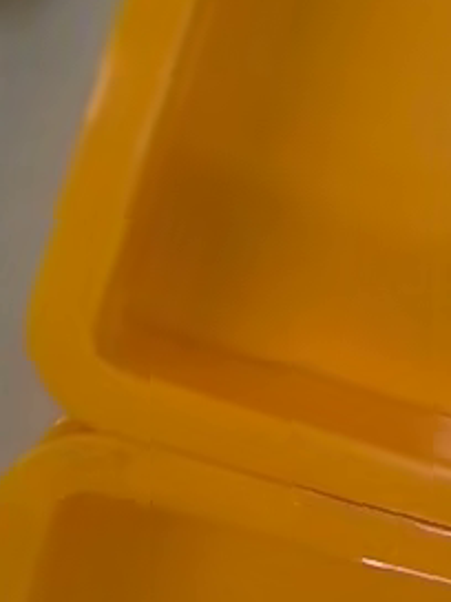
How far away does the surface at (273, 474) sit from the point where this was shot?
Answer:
8.3 inches
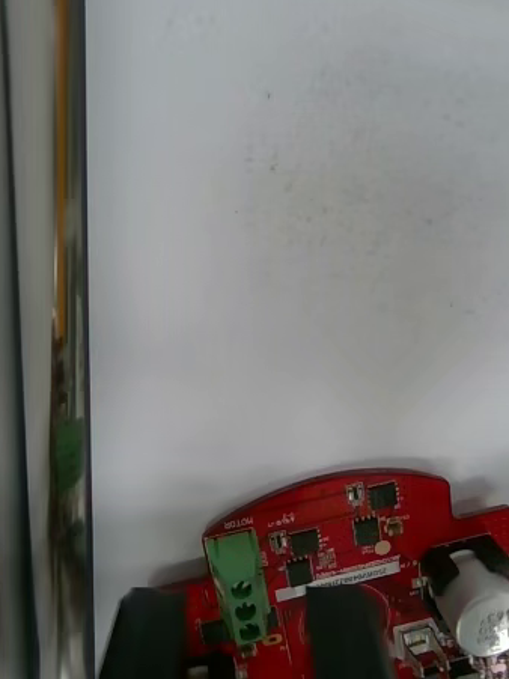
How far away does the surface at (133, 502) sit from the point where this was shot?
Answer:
4.6 inches
